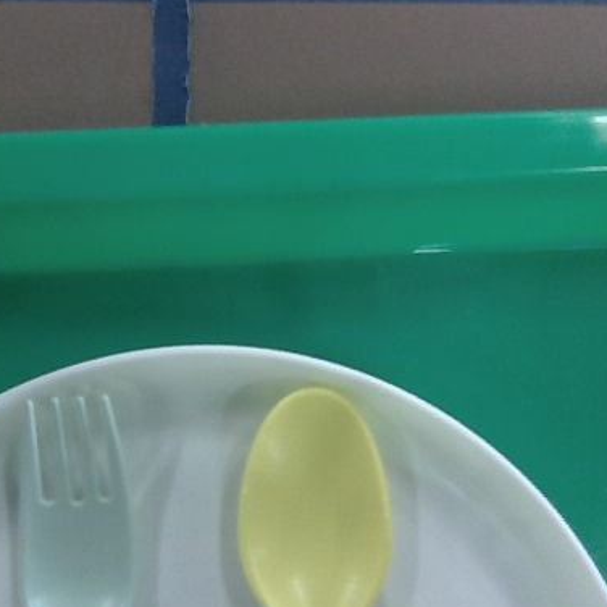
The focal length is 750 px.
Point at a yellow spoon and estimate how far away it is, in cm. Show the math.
Location: (317, 512)
Opposite edges: (238, 534), (393, 534)
Apparent size = 393 - 238 = 155 px
Real size ≈ 3.3 cm
Depth = focal length · real size / apparent size = 750 · 3.3 / 155 = 16.0 cm
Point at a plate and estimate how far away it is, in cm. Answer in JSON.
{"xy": [499, 554], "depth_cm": 16.5}
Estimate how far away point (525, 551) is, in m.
0.162
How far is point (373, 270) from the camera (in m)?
0.179
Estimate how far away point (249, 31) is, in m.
0.186
